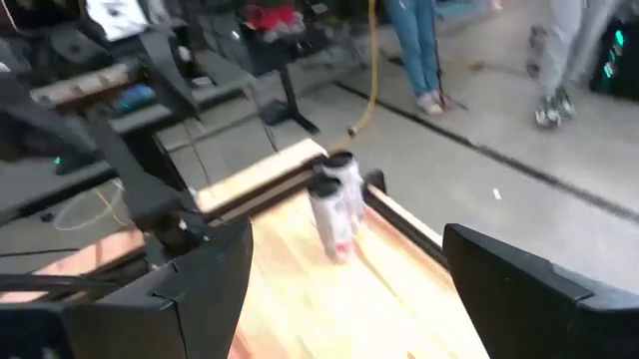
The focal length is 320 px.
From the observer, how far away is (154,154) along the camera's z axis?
3.169 ft

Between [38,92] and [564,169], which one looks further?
[564,169]

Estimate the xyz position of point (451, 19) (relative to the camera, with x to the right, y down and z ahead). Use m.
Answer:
(1.549, -1.965, 3.936)

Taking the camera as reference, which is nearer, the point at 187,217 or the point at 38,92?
the point at 38,92

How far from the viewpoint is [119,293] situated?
0.199 feet

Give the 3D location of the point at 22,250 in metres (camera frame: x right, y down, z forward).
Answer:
(-1.953, 0.463, 2.052)

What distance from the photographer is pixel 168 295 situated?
5.9cm

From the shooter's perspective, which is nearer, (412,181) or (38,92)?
(38,92)

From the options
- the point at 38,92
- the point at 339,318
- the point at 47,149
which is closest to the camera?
the point at 47,149

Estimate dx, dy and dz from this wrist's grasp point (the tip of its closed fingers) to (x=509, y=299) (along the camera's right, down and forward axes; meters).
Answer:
(0.033, 0.010, -0.034)

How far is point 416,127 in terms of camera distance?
94.45 inches

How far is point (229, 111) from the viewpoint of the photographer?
3.148 m

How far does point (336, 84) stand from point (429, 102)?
3.615 feet

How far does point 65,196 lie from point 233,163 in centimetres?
154.2

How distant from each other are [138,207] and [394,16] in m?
2.218

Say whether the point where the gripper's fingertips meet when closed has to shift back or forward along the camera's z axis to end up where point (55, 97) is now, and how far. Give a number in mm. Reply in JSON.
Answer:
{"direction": "forward", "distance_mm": 112}

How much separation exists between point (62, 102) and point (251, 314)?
0.412m

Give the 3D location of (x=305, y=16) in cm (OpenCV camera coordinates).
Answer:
(-13.9, -109.2, 215.3)

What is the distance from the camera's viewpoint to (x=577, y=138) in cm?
198.8

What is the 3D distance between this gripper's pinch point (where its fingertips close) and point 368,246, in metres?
0.494

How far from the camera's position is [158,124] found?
2.999 feet

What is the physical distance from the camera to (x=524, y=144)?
6.664 feet

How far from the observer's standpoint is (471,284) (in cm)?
9.1

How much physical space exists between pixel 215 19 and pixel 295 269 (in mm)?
3201

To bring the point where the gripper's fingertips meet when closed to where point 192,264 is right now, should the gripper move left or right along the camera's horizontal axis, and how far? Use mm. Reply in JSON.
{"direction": "left", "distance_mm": 41}

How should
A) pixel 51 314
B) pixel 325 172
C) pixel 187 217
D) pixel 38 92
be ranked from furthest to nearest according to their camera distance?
pixel 187 217, pixel 325 172, pixel 38 92, pixel 51 314

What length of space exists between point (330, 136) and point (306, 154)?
1684mm
